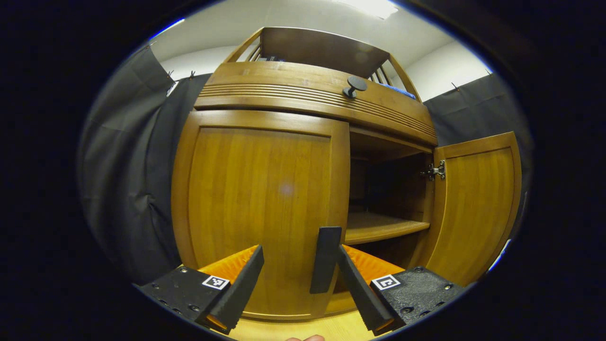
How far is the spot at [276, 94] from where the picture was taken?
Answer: 208mm.
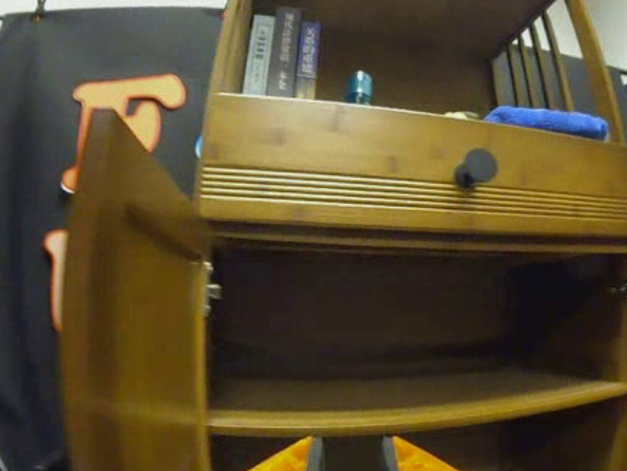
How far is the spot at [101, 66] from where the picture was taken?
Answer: 907mm.
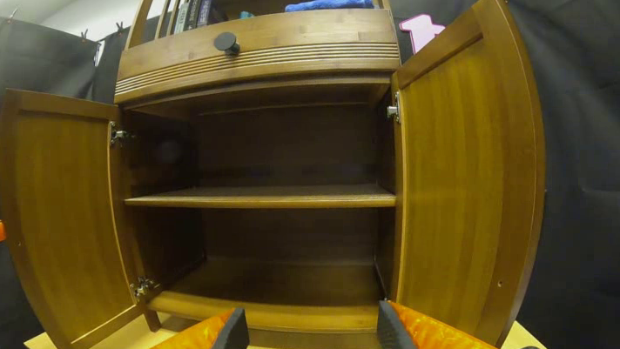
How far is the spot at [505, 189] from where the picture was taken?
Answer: 157mm.
